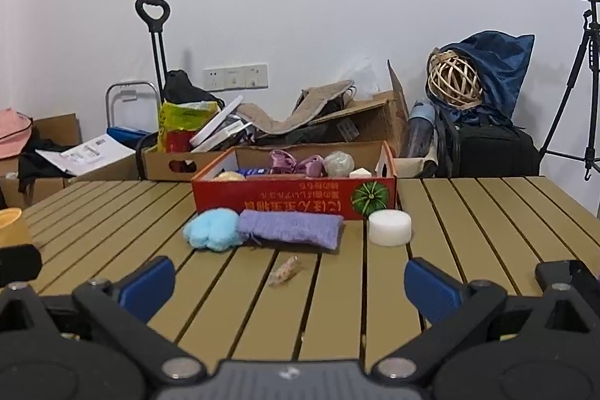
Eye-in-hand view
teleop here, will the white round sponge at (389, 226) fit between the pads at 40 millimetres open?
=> No
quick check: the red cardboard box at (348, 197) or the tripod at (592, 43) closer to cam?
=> The red cardboard box
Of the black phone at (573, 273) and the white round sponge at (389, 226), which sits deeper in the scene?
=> The white round sponge
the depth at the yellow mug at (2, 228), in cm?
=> 41.5 centimetres
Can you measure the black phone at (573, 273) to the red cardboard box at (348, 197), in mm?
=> 333 millimetres
